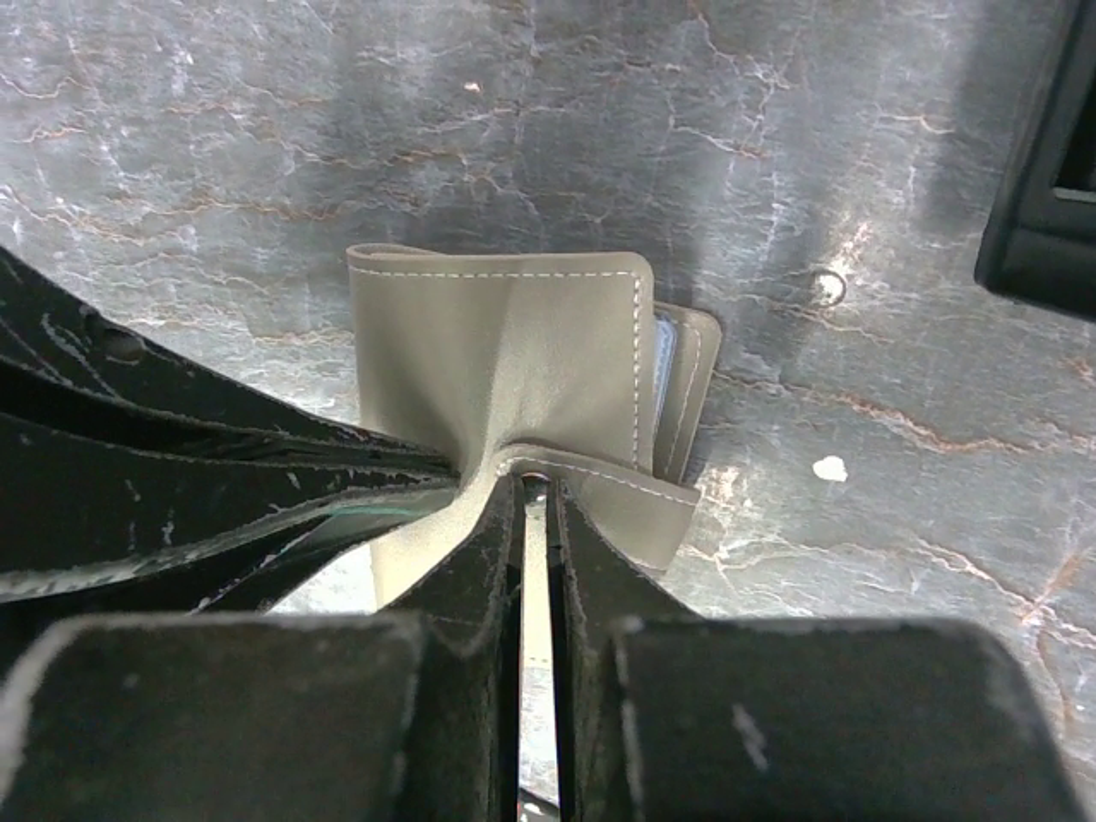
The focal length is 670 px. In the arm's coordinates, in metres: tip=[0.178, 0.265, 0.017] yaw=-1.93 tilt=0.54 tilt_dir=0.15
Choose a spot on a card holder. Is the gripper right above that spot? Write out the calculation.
Card holder: at (514, 343)
Spot straight below the gripper: (558, 451)
Gap right in the picture ~ -0.007 m
Gap up in the picture ~ 0.032 m
Picture right, in the arm's axes = (cos(yaw), sin(yaw)) = (cos(-1.93), sin(-1.93)) = (-0.352, -0.936)
Picture up, in the arm's axes = (-sin(yaw), cos(yaw)) = (0.936, -0.352)
Move = gap right * picture right + gap up * picture up = -0.007 * (-0.352, -0.936) + 0.032 * (0.936, -0.352) = (0.032, -0.005) m
New position = tip + move = (0.178, 0.265) + (0.032, -0.005) = (0.210, 0.260) m
Length of the move = sqrt(0.032**2 + (-0.005)**2) = 0.032 m
Lined up (within 0.02 m)? 0.032 >= 0.02, so no
